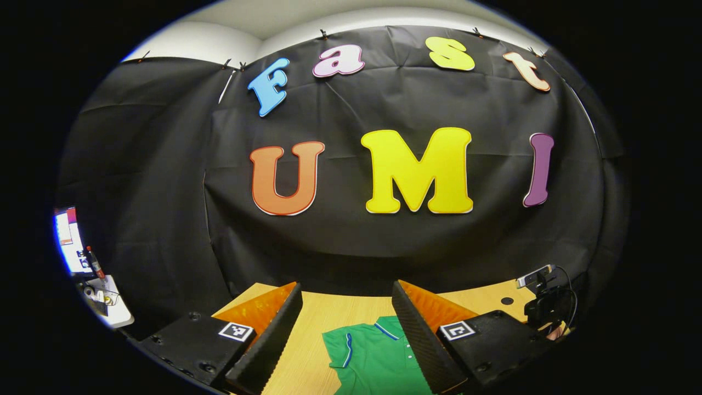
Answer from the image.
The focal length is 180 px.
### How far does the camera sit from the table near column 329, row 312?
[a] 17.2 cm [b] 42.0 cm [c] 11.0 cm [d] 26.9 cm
b

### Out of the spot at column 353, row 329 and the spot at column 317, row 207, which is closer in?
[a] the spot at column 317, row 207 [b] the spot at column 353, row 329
b

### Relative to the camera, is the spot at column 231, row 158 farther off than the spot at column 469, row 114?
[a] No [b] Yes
b

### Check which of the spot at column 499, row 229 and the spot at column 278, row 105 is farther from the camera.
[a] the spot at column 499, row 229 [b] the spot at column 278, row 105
b

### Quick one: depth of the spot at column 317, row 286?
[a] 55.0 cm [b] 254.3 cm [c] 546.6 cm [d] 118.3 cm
a

